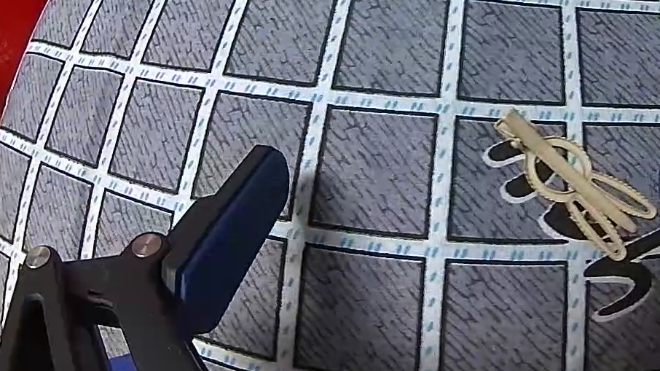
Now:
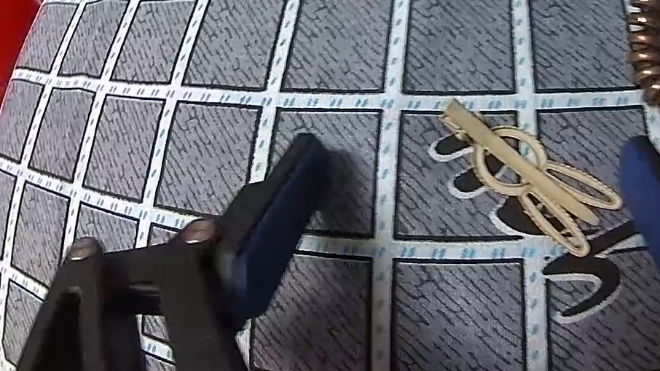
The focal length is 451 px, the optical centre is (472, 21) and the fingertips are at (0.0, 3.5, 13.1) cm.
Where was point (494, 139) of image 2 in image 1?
[546, 148]
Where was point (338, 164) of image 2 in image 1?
[392, 165]
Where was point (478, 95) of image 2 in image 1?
[530, 104]
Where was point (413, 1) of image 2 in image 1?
[467, 8]
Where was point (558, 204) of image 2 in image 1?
[600, 211]
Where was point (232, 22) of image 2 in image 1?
[278, 13]
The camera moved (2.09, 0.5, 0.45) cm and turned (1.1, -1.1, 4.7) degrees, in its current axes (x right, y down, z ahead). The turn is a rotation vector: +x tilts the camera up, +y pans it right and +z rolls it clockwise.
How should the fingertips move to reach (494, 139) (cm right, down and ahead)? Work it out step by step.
Match in image 1: (546, 148)
Lens distortion: small
With the camera's turn undone = (546, 148) rotated by (-1.1, 1.1, -4.7) degrees = (566, 151)
Shift in x = 566 - 494 = 72 px
Pixels from centre = 566 - 472 = 94 px
Depth = (focal length · move right - pixels from centre · move ahead) / shift = (451 · 2.09 - 94 · 0.45) / 72 = (942.59 - 42.3) / 72 = 900.29 / 72 = 12.5 cm
Right of the camera = (x - centre x) · depth / focal length = (494 - 472) · 12.5 / 451 = 0.6 cm
Down from the camera = (y - centre y) · depth / focal length = (139 - 21) · 12.5 / 451 = 3.3 cm
From the fingertips = (right, down, depth) - fingertips = (0.6, 3.3, 12.5) - (0.0, 3.5, 13.1) = (0.6, -0.2, -0.6) cm
Between the fingers? yes
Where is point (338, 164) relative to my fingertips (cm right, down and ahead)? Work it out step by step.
Match in image 1: (392, 165)
Lens distortion: noticeable, but triangulation still works here
With the camera's turn undone = (392, 165) rotated by (-1.1, 1.1, -4.7) degrees = (413, 180)
Shift in x = 413 - 338 = 75 px
Pixels from centre = 413 - 472 = -59 px
Depth = (focal length · move right - pixels from centre · move ahead) / shift = (451 · 2.09 - (-59) · 0.45) / 75 = (942.59 - (-26.55)) / 75 = 969.14 / 75 = 12.9 cm
Right of the camera ≈ -4.1 cm
Down from the camera ≈ 4.4 cm
From the fingertips = (right, down, depth) - fingertips = (-4.1, 4.4, 12.9) - (0.0, 3.5, 13.1) = (-4.1, 0.9, -0.2) cm
Between the fingers? maybe
